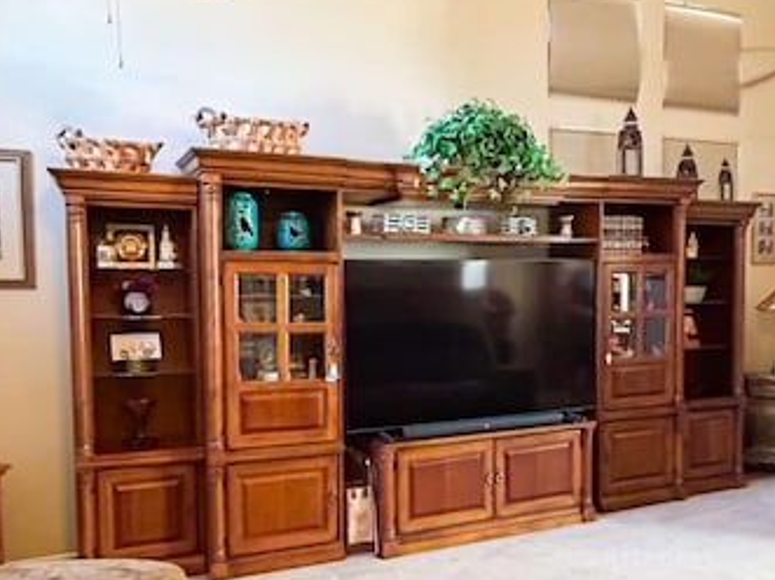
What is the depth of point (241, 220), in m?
4.23
